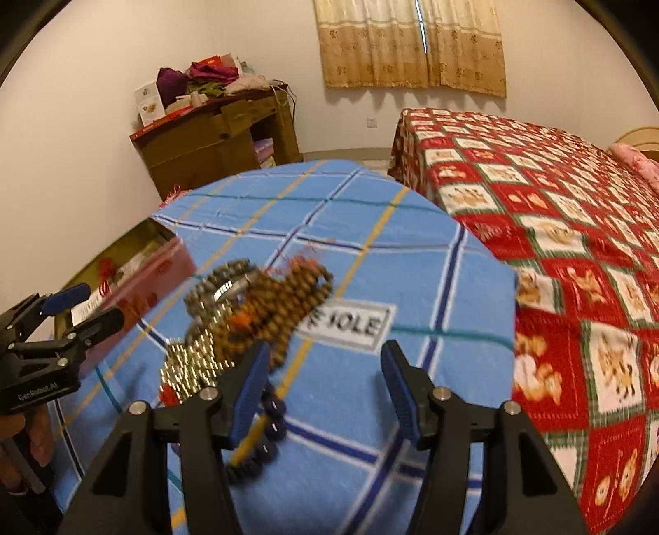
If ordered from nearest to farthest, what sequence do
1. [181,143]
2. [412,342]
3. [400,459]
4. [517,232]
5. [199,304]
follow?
[400,459] → [412,342] → [199,304] → [517,232] → [181,143]

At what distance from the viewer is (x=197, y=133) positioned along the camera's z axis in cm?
97.9

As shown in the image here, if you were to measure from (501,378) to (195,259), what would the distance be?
0.311 m

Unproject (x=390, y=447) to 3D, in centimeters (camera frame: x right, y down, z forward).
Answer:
(3.3, 8.1, 10.0)

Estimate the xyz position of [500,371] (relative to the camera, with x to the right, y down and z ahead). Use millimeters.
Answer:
(97, 49, 106)

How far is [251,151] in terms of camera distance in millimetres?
1285

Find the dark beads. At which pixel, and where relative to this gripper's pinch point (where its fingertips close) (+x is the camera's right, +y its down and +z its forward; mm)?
(272, 416), offset (-29, 42, 0)

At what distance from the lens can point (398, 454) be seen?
0.095 m

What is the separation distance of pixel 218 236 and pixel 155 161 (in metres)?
1.328

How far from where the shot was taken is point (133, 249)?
1.011ft

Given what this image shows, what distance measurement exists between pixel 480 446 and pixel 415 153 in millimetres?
718

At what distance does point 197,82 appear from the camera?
40.35 inches

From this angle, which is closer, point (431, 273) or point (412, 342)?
point (412, 342)

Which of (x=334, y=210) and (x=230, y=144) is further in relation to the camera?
(x=230, y=144)

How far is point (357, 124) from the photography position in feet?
6.068

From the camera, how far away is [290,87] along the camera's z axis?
1664 mm

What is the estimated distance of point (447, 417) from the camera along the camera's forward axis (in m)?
0.062

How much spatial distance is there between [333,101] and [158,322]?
2.174 metres
